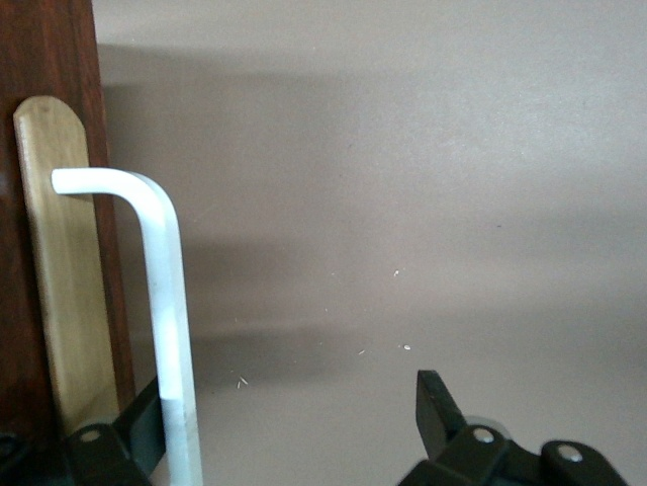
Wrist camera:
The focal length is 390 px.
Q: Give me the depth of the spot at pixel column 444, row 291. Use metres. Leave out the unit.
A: 0.270
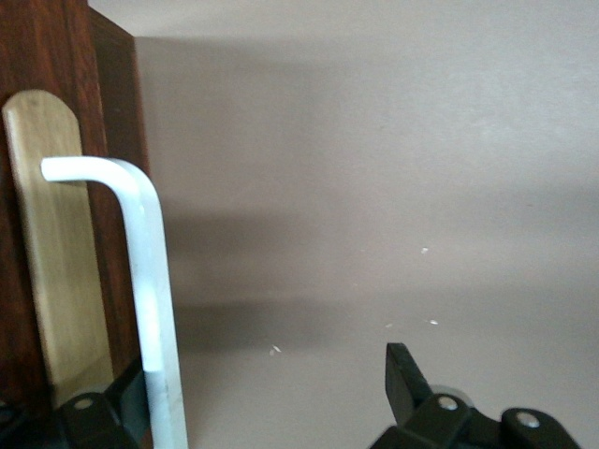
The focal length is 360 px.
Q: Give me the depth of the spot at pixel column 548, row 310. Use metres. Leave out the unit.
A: 0.254
